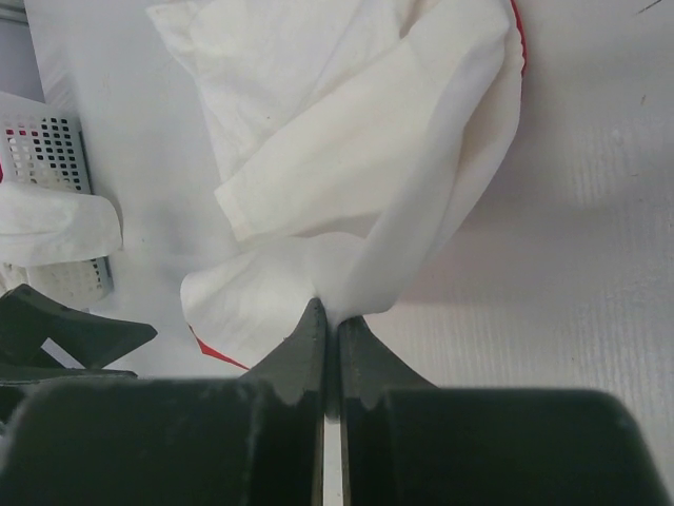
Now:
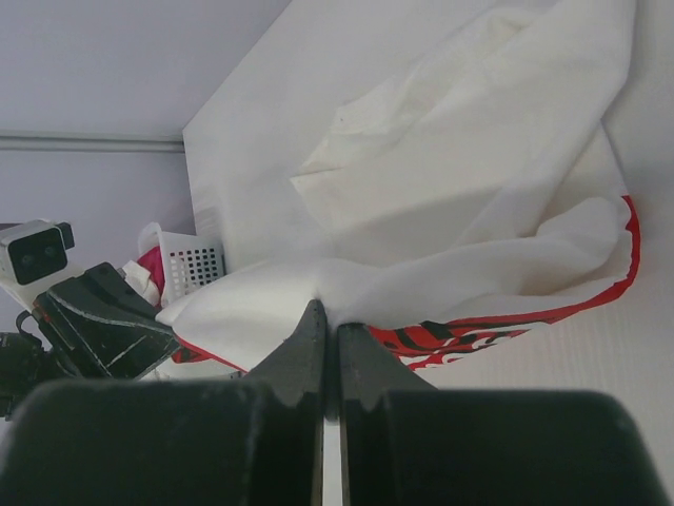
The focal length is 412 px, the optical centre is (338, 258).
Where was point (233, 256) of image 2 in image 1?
[93, 131]
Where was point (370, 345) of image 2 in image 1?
on the gripper
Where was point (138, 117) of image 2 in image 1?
out of view
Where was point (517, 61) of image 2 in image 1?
out of view
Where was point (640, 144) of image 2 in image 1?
out of view
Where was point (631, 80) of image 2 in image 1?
out of view
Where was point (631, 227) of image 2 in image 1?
out of view
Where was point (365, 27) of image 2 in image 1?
out of view
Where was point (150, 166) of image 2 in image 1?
out of view
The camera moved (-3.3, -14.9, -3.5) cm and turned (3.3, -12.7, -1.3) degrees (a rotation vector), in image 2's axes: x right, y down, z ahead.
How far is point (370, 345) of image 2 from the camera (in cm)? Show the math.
In image 1: it moves with the camera, so can't triangulate
Estimated depth ≈ 9.9 cm
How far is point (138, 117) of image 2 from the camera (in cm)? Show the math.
In image 1: out of view, so can't triangulate
Estimated depth ≈ 72.1 cm
